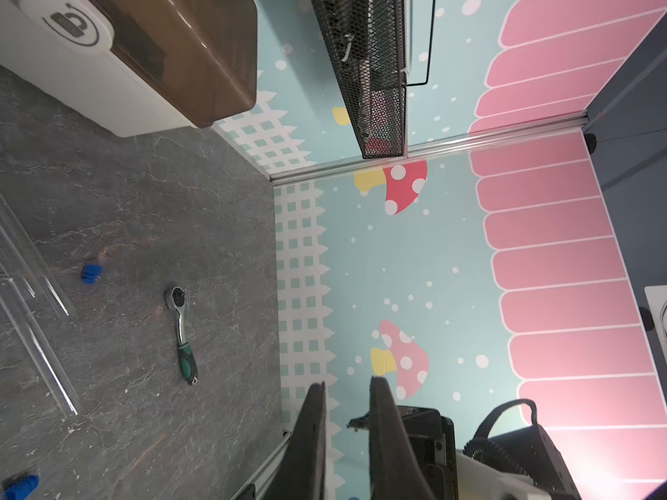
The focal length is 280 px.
Work out how far the spot at (242, 125) is from the camera's viewpoint. A rough figure will do. Answer: About 70 cm
I'd like the distance from the camera to the spot at (456, 244). A rough figure will do. Answer: About 79 cm
Say the depth of the spot at (399, 278). A rough figure will do. Answer: About 82 cm
From where the camera stands, is the spot at (465, 129) or the spot at (27, 456) closer? Answer: The spot at (27, 456)
the depth at the spot at (250, 454)? A rough figure will do. Answer: About 63 cm
